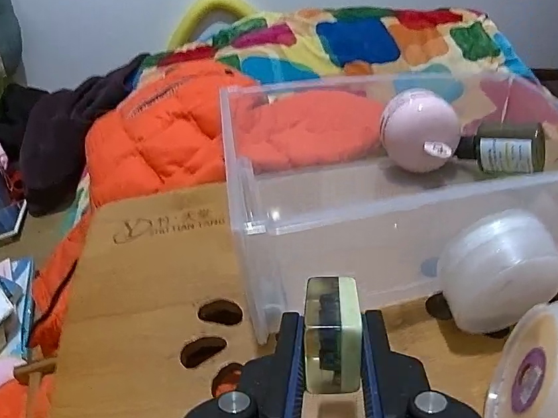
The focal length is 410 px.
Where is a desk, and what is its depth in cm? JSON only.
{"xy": [150, 283], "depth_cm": 23.5}
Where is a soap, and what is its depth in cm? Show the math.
Location: (333, 336)
Opposite edges: (304, 336), (362, 335)
Apparent size = √((362 − 304)² + (336 − 335)²) = 58 px
Actual size ≈ 1.5 cm
Distance = focal length × actual size ÷ apparent size = 410 × 1.5 ÷ 58 = 10.6 cm
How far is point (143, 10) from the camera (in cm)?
136.8
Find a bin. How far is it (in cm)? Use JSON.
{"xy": [401, 217], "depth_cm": 17.6}
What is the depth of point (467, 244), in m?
0.18
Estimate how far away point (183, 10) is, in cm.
142.5
